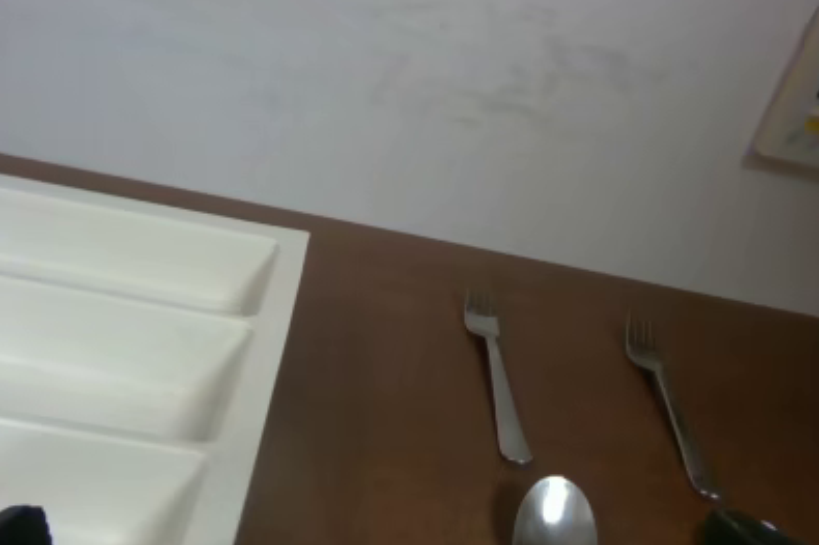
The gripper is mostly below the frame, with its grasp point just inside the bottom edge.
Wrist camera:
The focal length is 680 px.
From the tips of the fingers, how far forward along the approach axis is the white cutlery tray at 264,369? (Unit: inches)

8.0 in

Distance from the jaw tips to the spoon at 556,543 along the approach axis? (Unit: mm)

157 mm

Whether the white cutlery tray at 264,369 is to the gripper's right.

nope

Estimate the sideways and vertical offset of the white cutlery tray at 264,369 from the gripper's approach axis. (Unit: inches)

left by 2.0 in, down by 3.7 in

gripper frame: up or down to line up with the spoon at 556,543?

down

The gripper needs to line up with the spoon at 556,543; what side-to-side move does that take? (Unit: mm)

right by 84 mm

